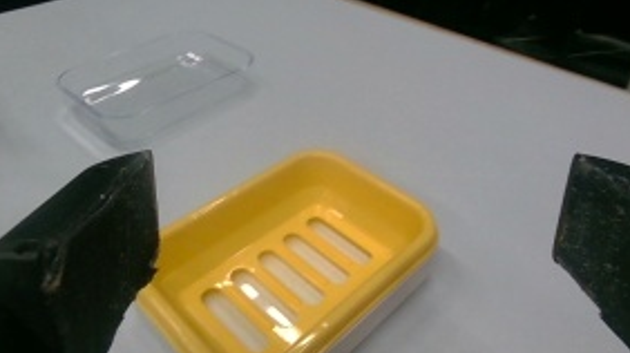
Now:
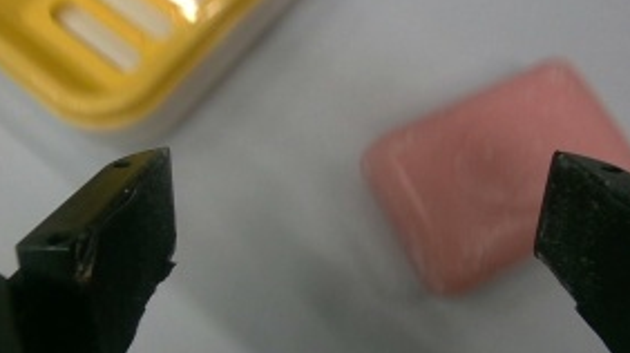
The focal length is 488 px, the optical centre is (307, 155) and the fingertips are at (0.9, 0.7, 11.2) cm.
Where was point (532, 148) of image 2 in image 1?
out of view
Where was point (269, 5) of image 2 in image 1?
[379, 311]
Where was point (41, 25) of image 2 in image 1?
[192, 307]
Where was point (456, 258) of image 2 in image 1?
out of view
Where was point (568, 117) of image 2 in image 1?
out of view
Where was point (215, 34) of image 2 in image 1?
[338, 332]
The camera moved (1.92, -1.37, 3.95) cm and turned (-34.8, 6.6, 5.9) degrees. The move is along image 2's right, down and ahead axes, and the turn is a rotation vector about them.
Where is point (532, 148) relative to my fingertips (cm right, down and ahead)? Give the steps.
Same point in image 1: out of view, so can't triangulate
Estimated depth ≈ 14.9 cm
Right of the camera = (x - centre x) * depth / focal length = (532 - 307) * 14.9 / 488 = 6.9 cm
Down from the camera = (y - centre y) * depth / focal length = (148 - 155) * 14.9 / 488 = -0.2 cm
From the fingertips = (right, down, depth) - fingertips = (6.9, -0.2, 14.9) - (0.9, 0.7, 11.2) = (6.0, -0.9, 3.7) cm
Is that point where the fingertips would close? no
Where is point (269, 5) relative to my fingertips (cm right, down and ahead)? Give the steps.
Same point in image 1: (379, 311)
Lens distortion: small
With the camera's turn undone = (379, 311) rotated by (34.8, -6.6, -5.9) degrees = (320, 0)
Parallax in x = 320 - 269 = 51 px
Pixels from centre = 320 - 307 = 13 px
Depth = (focal length * move right - pixels from centre * move ahead) / parallax = (488 * 1.92 - 13 * 3.95) / 51 = (936.96 - 51.35) / 51 = 885.61 / 51 = 17.4 cm
Right of the camera = (x - centre x) * depth / focal length = (269 - 307) * 17.4 / 488 = -1.4 cm
Down from the camera = (y - centre y) * depth / focal length = (5 - 155) * 17.4 / 488 = -5.3 cm
From the fingertips = (right, down, depth) - fingertips = (-1.4, -5.3, 17.4) - (0.9, 0.7, 11.2) = (-2.3, -6.0, 6.2) cm
Is that point where the fingertips would close? no
